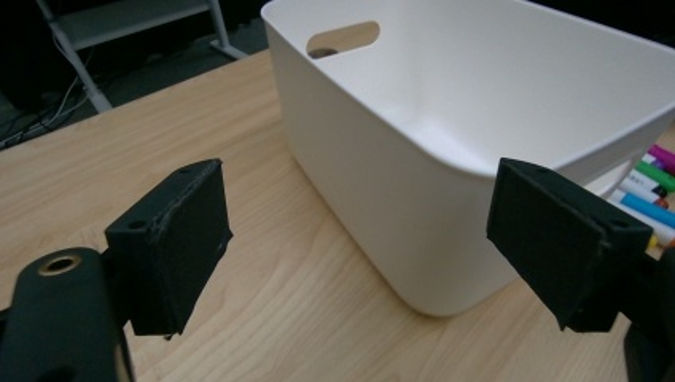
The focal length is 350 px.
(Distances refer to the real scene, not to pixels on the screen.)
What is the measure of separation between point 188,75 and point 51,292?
6.960 ft

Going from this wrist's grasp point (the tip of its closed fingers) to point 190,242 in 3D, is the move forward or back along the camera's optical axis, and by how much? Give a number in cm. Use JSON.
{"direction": "back", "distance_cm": 3.3}

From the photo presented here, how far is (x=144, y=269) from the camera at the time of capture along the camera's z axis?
64 mm

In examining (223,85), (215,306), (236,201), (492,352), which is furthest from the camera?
(223,85)

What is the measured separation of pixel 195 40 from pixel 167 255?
253.5cm

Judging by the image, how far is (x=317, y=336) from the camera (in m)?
0.242

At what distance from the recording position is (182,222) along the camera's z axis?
0.236ft

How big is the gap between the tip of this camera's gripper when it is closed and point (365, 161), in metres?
0.091

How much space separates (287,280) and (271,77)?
339 millimetres

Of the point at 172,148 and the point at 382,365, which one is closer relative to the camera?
the point at 382,365

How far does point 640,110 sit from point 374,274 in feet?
0.683

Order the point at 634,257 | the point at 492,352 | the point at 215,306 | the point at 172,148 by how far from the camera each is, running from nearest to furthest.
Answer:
the point at 634,257, the point at 492,352, the point at 215,306, the point at 172,148

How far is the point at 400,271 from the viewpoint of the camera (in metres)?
0.225

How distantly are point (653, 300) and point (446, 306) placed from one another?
171 mm

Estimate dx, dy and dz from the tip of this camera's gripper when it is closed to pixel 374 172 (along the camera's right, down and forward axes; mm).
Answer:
(16, -6, 85)

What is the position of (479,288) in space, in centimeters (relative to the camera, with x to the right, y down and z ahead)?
(8.9, 6.1, 21.5)

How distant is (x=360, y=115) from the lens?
0.176 meters

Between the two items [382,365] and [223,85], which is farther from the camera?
[223,85]

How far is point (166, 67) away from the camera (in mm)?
1986

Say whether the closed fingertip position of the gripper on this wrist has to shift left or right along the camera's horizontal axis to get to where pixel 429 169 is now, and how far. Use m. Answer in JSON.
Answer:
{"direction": "right", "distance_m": 0.033}

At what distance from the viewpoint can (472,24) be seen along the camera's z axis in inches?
12.39

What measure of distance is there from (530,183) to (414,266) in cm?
13.1

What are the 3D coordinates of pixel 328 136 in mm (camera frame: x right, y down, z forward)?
(-6, -37, 231)

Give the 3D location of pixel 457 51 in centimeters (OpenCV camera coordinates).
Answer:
(11.8, -13.7, 33.8)

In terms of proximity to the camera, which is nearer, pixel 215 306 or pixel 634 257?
pixel 634 257

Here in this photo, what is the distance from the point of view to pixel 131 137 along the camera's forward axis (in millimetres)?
409

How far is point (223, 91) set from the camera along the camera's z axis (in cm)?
47.9
